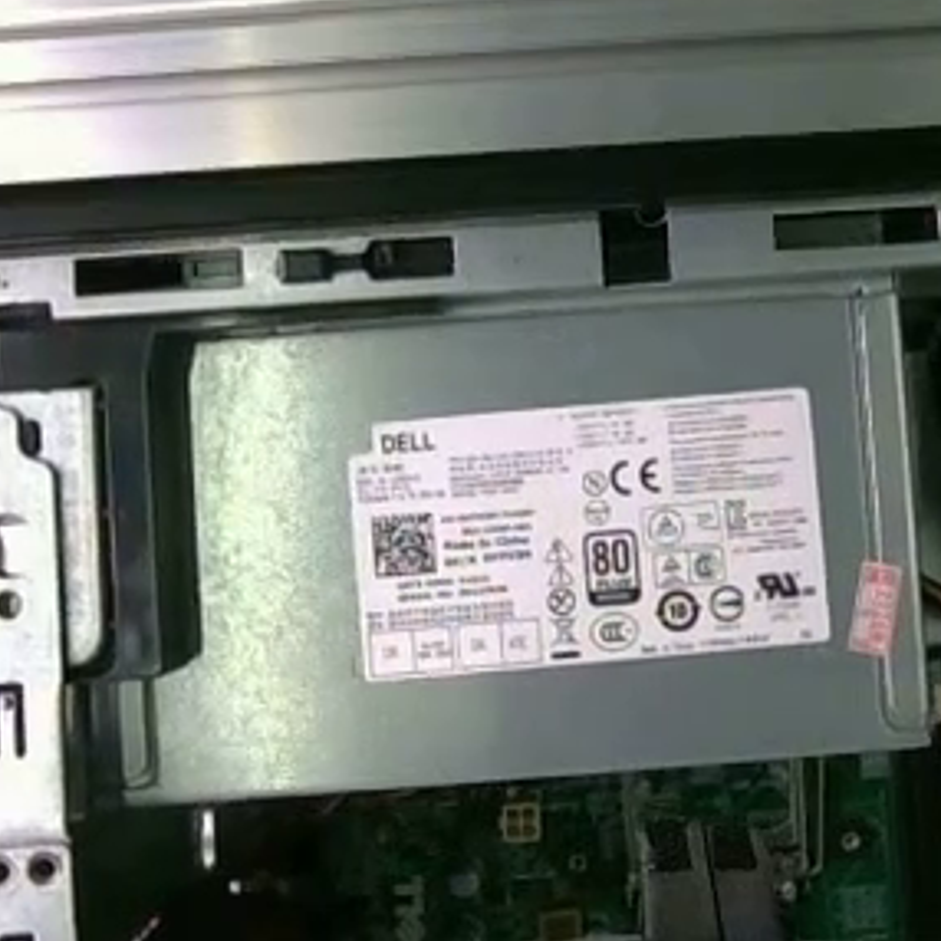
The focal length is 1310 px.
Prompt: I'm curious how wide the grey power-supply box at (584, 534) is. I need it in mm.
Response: 76 mm.

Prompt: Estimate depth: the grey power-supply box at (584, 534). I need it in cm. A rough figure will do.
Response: 22 cm.

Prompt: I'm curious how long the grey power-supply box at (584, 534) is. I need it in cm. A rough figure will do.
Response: 12 cm.

